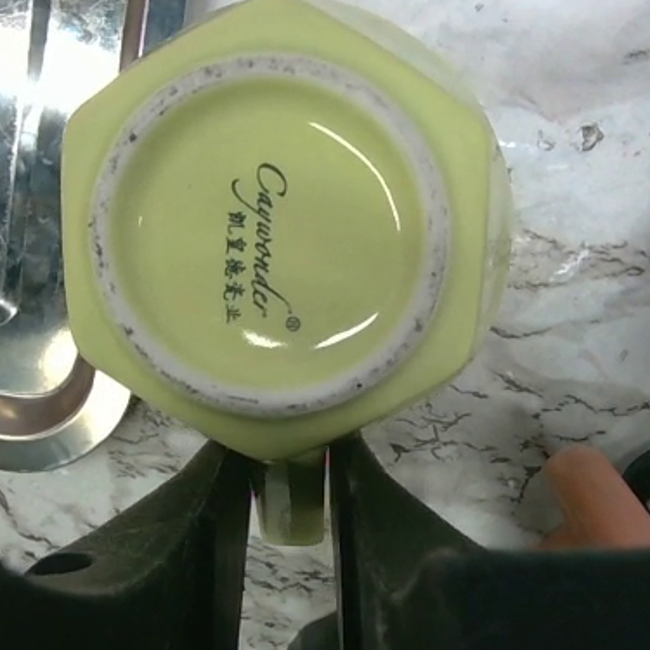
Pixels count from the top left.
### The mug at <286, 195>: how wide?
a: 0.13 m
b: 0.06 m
b

